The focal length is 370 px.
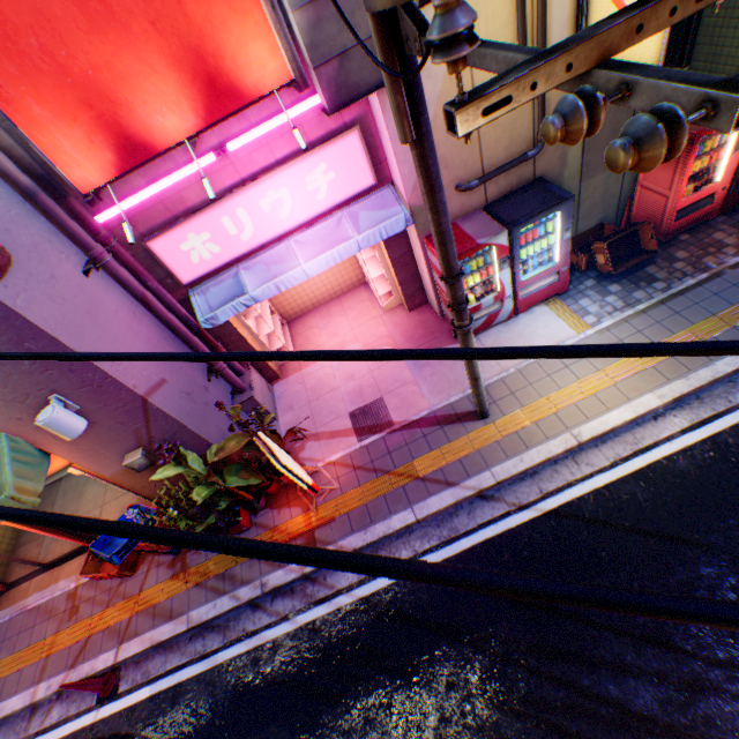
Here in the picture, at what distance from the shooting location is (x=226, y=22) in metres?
3.93

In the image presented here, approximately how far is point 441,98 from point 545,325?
14.0ft

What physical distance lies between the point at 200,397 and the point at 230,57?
4.72 m

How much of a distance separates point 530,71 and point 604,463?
5.80m

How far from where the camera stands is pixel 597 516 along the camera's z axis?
518cm

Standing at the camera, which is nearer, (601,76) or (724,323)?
(601,76)

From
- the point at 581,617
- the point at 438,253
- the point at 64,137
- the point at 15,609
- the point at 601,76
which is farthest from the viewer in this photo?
the point at 15,609

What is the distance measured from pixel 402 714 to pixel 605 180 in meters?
9.22

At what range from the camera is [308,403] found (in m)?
8.03

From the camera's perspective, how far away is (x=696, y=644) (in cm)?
415

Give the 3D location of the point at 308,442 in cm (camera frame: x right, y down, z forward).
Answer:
(-122, 147, 741)

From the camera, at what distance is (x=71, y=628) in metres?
6.75

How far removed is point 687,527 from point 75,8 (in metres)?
8.95

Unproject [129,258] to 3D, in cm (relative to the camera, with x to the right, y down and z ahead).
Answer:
(-362, -168, 559)

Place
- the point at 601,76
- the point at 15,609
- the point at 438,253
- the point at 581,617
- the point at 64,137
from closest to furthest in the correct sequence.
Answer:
the point at 601,76
the point at 438,253
the point at 64,137
the point at 581,617
the point at 15,609

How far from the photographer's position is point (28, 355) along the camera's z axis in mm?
1815

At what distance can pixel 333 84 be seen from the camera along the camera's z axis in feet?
14.4

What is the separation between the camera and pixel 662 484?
515 cm

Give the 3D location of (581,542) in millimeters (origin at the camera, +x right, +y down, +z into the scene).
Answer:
(2910, 2371, 5074)

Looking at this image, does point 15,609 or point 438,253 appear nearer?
point 438,253

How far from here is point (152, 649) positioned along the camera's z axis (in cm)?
619

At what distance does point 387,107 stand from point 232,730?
893 cm

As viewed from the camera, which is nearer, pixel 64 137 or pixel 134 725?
pixel 64 137
